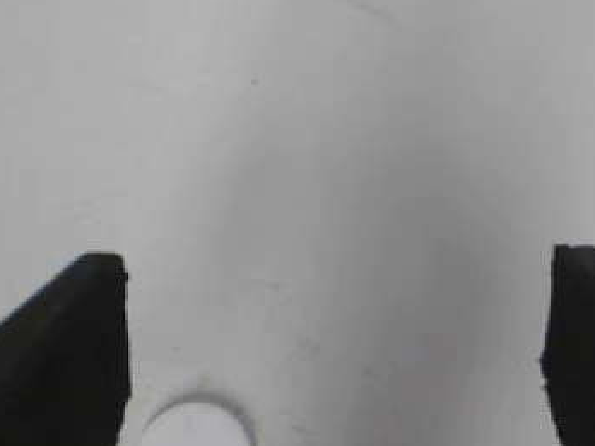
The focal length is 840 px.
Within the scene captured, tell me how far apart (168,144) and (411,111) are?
8.8 cm

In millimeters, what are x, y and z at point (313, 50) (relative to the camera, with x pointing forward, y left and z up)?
(304, -6, 63)

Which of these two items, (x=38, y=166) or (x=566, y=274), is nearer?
(x=566, y=274)

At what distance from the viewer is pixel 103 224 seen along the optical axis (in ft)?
0.955

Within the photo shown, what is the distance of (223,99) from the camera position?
300 millimetres

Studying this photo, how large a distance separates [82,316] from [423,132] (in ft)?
0.702

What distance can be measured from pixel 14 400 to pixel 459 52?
0.819ft

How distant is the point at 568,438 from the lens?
117mm

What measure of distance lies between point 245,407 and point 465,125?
12.4cm

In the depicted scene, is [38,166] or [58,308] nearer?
[58,308]

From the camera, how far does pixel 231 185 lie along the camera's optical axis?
0.295 meters

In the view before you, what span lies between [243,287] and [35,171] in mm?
81

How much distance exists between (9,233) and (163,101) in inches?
2.64

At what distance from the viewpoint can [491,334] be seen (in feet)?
0.953

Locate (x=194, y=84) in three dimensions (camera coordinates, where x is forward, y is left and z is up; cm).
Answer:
(30.0, 3.7, 5.0)

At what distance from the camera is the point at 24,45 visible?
0.984 feet

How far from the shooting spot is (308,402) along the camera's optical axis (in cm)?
28.5

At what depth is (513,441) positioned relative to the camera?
0.285 m

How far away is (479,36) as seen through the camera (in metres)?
0.307

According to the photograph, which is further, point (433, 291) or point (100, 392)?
point (433, 291)

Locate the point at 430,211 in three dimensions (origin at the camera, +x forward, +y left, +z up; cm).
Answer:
(29.6, -4.7, 0.4)
